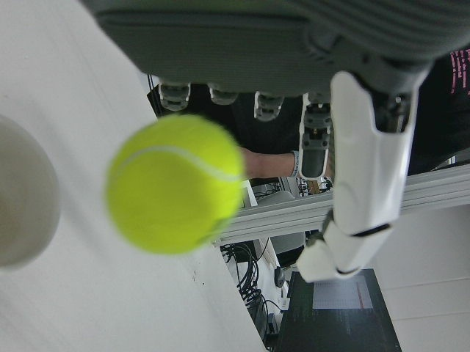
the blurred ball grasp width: 0.057m
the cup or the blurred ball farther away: the cup
